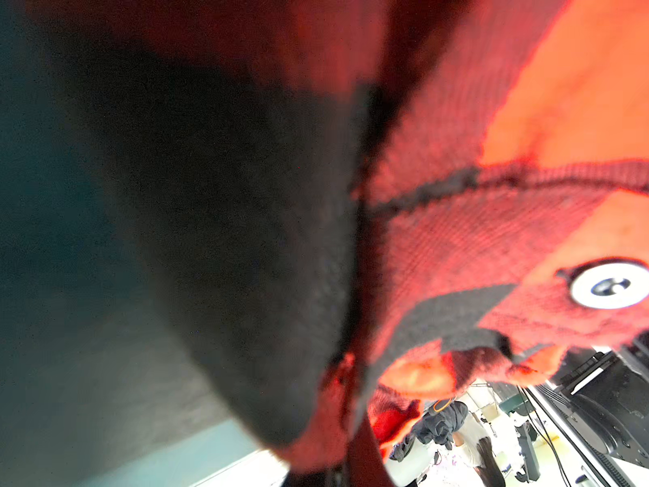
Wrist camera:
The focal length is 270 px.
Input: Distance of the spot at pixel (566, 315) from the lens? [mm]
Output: 72 millimeters.
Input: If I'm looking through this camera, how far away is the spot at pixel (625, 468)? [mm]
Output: 276 millimeters.
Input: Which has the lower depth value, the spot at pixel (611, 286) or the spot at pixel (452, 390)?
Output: The spot at pixel (611, 286).
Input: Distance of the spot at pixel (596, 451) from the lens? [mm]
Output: 291 millimeters.
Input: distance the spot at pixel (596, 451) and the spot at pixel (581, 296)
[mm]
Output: 381 millimeters.
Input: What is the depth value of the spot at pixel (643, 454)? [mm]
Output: 254 millimeters.
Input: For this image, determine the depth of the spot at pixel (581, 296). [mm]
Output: 66 millimeters.
